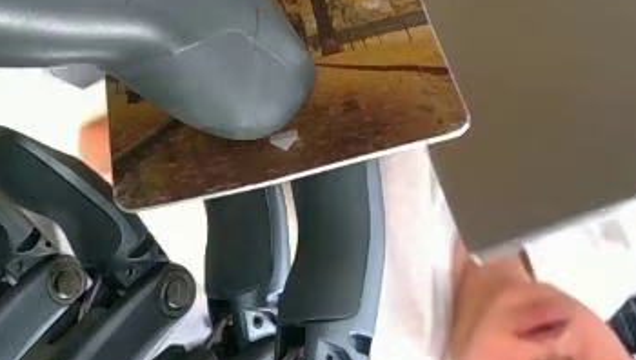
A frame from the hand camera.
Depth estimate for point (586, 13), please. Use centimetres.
around 33.4 centimetres
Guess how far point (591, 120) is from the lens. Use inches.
around 12.3 inches
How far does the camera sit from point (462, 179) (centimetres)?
around 31.6 centimetres
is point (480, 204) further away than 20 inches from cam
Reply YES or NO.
NO
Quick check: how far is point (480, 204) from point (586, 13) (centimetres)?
around 9.5 centimetres
